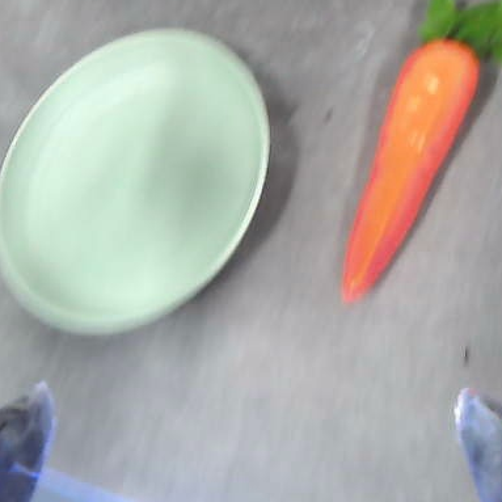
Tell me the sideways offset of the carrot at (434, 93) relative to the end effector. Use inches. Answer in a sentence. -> The horizontal offset in the image from the tool tip to the carrot at (434, 93) is 3.6 in to the right.
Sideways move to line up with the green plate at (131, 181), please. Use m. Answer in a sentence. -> The left/right displacement of the green plate at (131, 181) relative to the tool tip is 0.087 m to the left.
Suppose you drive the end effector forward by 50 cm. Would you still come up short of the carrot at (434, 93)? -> no
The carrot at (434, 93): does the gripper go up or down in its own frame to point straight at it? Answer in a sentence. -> To aim directly at the carrot at (434, 93), the end effector must shift, in its own frame, up.
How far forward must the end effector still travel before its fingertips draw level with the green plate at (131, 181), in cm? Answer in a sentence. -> Projected onto the approach axis, the distance from the fingertips to the green plate at (131, 181) comes to 29.0 cm.
